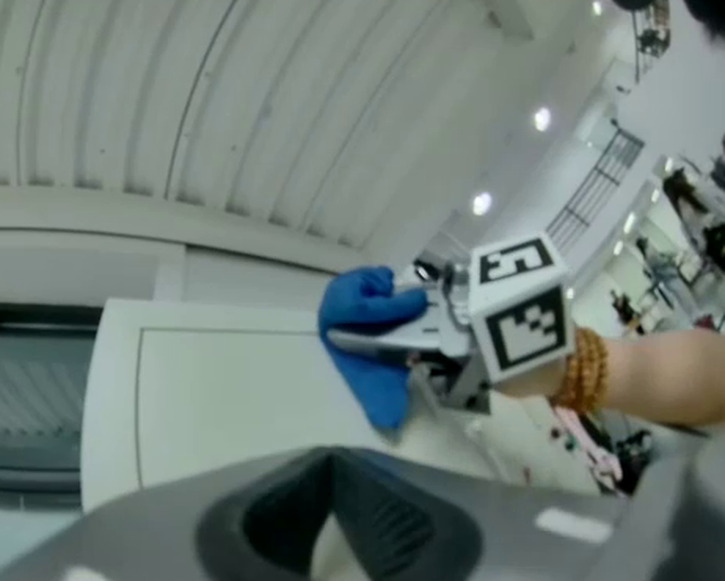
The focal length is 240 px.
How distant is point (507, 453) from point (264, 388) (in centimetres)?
34.0

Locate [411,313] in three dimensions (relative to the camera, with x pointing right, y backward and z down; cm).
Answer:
(4.0, -19.1, 1.8)

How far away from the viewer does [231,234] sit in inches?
38.85

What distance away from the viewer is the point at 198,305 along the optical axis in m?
0.174

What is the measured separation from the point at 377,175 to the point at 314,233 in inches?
20.22

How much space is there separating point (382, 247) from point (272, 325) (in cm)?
144.8

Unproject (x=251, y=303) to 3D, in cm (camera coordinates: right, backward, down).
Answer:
(-43.9, -87.8, 4.5)

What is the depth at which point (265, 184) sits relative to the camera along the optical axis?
110.7 centimetres

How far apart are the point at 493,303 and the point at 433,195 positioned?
139.8 centimetres

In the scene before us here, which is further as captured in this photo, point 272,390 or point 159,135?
point 159,135

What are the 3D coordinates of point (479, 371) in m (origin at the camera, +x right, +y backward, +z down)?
(0.083, -0.154, 0.054)

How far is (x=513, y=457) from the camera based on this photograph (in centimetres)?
26.5

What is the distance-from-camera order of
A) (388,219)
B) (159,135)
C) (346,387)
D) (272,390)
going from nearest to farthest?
(272,390) < (346,387) < (159,135) < (388,219)

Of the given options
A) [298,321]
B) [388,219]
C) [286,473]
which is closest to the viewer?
[286,473]

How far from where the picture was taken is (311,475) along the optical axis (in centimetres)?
7.7

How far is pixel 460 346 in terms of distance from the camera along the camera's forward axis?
155mm

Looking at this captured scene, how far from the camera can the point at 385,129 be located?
122.6 cm

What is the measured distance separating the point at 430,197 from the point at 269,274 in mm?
1011

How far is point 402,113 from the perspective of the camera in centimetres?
120.5

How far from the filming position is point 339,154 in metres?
1.195

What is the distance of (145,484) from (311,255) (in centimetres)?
127.2

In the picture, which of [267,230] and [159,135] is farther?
[267,230]

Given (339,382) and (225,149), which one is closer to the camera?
(339,382)
